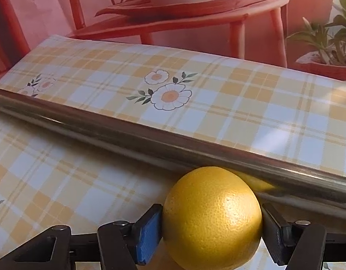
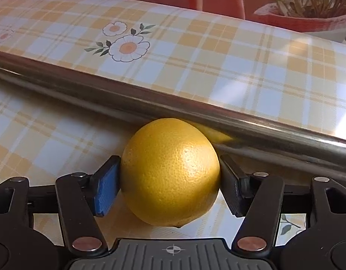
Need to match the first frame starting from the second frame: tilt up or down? up
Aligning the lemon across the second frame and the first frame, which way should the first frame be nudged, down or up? up
